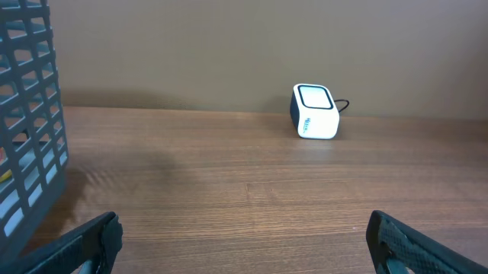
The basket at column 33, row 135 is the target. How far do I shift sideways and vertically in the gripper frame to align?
It's 213 millimeters left and 35 millimeters down.
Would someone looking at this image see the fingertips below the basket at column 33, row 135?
Yes.
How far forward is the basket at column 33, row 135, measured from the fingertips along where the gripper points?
Estimated 151 millimeters.
